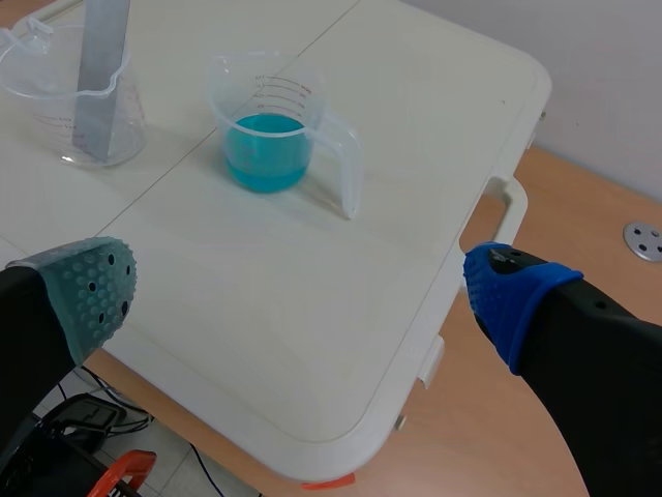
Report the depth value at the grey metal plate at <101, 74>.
13.2 in
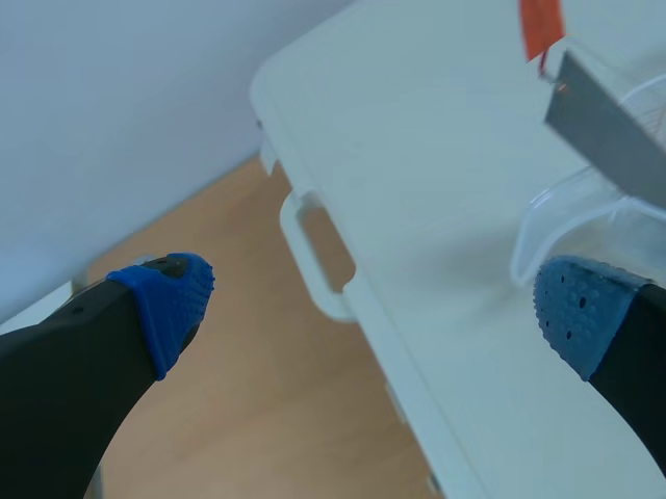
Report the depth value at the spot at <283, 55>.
19.0 in
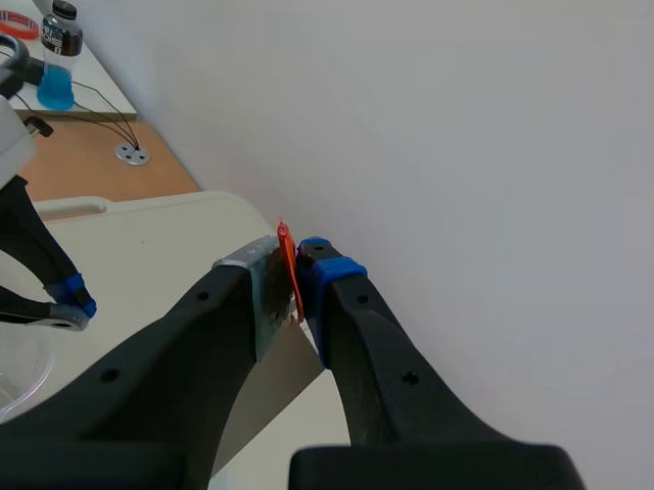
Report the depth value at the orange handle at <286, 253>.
4.9 in
